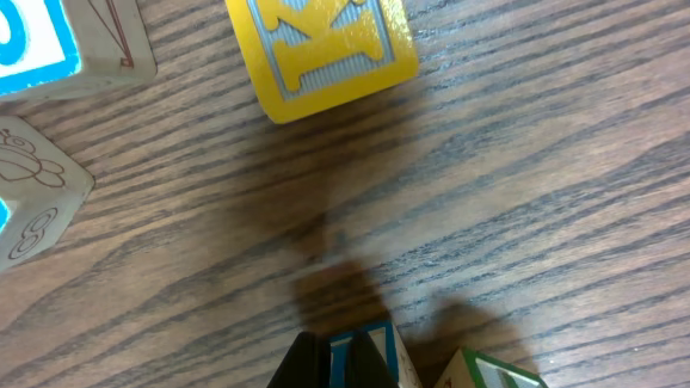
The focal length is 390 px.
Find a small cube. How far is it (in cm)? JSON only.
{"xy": [16, 186], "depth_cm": 9.3}
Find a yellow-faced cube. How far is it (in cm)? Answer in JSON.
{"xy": [328, 49], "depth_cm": 7.1}
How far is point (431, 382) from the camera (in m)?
0.127
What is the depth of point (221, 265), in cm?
12.1
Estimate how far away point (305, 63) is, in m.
0.072
